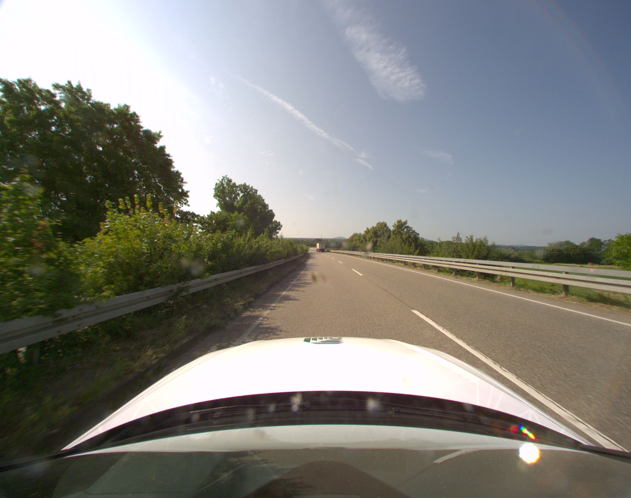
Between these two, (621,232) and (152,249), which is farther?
(621,232)

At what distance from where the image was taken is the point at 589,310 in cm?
547

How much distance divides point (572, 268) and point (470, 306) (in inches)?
155

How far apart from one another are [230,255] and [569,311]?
378 inches

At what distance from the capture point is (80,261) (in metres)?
3.23

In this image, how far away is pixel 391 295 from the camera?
732 cm

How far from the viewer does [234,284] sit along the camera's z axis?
816cm

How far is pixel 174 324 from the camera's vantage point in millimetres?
4274

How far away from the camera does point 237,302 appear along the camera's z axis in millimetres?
6099

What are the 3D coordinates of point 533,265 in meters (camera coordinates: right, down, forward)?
(7.48, 0.62, 8.25)

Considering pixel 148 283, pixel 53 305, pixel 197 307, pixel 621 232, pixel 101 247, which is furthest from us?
pixel 621 232

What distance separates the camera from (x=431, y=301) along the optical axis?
21.6 feet

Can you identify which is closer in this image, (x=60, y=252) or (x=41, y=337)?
(x=41, y=337)

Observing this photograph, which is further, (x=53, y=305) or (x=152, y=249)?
(x=152, y=249)

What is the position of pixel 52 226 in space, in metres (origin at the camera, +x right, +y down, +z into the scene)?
(-3.30, -0.26, 2.92)

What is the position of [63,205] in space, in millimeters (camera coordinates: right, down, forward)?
(-17880, -2893, 16444)

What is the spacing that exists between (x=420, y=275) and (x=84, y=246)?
12.6m

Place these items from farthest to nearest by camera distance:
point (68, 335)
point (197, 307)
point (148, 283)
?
point (197, 307)
point (148, 283)
point (68, 335)

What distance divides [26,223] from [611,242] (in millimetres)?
19339

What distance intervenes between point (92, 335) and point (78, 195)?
62.1 ft

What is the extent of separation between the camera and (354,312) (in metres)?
5.65

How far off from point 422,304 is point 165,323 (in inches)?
230

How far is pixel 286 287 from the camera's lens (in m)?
9.61
